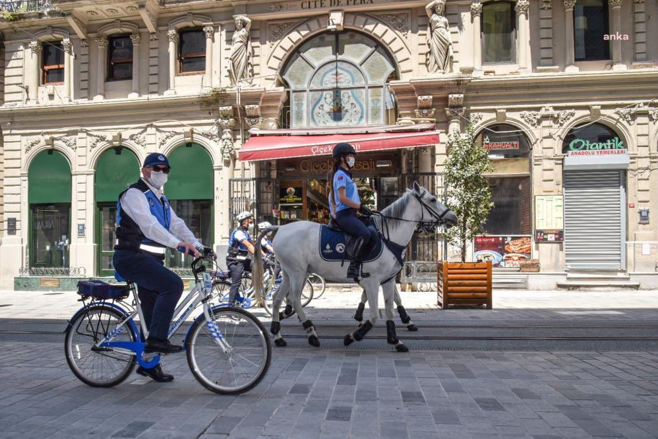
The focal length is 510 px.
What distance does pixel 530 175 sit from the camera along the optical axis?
15.4 meters

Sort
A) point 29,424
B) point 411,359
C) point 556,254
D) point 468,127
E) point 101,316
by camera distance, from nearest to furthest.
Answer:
point 29,424 < point 101,316 < point 411,359 < point 468,127 < point 556,254

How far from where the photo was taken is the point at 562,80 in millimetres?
15127

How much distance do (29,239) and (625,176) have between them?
19.8m

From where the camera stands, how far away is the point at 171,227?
4.73 meters

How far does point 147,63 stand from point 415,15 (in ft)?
30.5

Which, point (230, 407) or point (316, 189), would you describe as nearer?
point (230, 407)

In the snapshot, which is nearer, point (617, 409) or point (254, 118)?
point (617, 409)

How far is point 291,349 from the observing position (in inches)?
251

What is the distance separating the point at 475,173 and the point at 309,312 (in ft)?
15.8

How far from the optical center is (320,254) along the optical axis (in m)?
6.69

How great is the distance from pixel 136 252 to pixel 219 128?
1308 centimetres

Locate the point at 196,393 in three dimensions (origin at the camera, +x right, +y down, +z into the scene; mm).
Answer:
(-1167, 1527, 4454)

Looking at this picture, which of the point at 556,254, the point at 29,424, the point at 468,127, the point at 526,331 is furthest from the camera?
the point at 556,254

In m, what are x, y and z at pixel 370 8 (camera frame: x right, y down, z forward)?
(1.34, -6.76, 16.27)

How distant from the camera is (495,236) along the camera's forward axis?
1558cm

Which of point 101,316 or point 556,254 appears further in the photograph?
point 556,254

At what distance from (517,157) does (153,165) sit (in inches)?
525

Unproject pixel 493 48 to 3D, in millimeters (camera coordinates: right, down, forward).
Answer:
(5185, -5392, 15974)

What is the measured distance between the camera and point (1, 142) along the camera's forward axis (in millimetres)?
18877

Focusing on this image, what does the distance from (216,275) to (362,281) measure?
5.72 metres

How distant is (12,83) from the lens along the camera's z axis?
724 inches

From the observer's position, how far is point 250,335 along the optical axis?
427 cm
